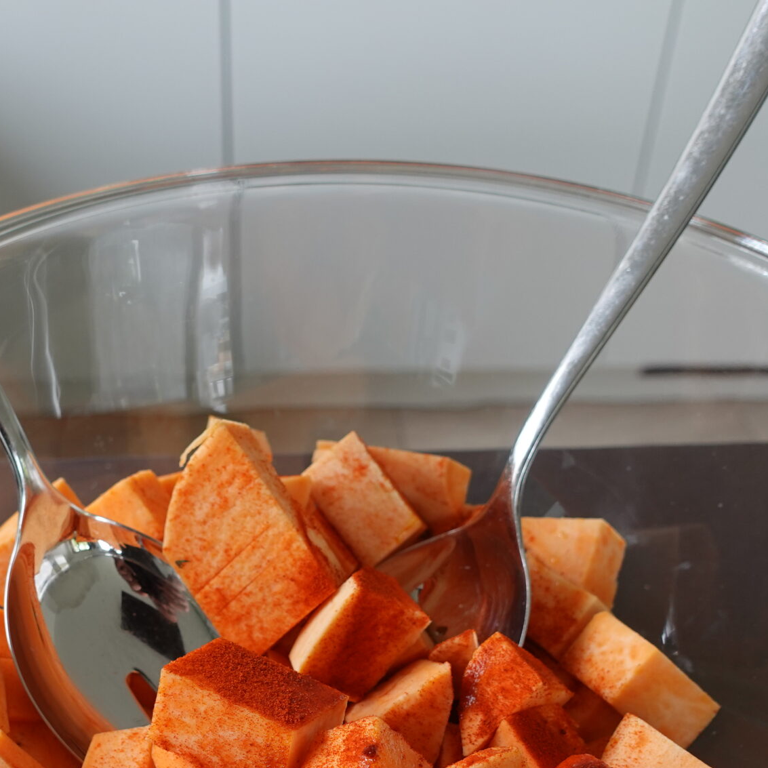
What distance separates the paprika-dusted cube near (242,717) from the camera? (Unit: m) Just the number.
0.268
